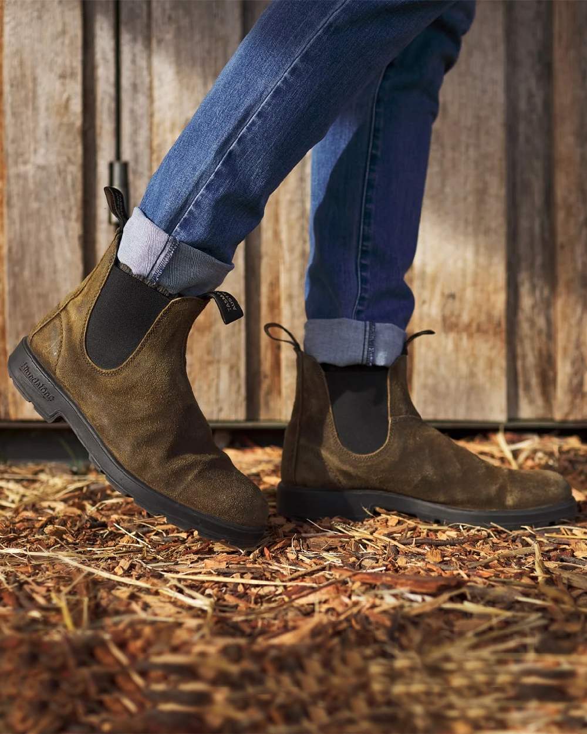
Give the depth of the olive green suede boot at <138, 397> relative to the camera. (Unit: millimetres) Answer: 899 millimetres.
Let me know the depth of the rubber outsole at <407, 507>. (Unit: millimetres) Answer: 1028 millimetres.
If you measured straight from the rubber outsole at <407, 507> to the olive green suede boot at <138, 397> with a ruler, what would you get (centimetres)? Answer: 31.0 centimetres.
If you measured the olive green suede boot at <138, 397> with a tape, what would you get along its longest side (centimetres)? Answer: 27.1 centimetres.
